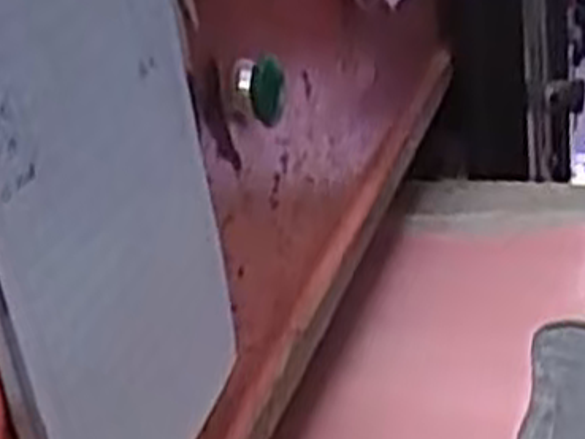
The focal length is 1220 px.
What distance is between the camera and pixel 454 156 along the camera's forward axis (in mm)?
1327

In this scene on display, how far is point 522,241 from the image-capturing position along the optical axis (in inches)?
40.52

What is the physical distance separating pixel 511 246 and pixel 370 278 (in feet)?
0.398

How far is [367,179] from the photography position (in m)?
0.910

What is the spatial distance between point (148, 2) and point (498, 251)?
1.821ft

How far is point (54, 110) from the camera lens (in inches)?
17.87

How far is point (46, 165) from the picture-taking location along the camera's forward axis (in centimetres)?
45.0

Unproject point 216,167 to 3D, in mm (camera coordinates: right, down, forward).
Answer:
(-39, -27, 629)

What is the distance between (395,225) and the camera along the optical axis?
1.074m

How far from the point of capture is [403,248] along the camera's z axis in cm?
104.3

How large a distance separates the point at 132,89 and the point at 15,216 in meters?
0.110

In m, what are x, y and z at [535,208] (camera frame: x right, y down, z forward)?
(0.217, -0.010, 1.098)

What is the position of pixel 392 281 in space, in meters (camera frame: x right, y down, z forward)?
(0.083, 0.052, 1.018)

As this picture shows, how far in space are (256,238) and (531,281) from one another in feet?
1.143

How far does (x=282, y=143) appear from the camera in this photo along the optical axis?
0.734 m

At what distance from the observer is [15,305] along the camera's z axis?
428 mm
